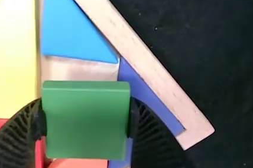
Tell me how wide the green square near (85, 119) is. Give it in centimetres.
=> 3.7 cm
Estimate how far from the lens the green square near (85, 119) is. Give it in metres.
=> 0.117 m
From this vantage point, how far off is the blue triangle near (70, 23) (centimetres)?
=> 11.4 cm
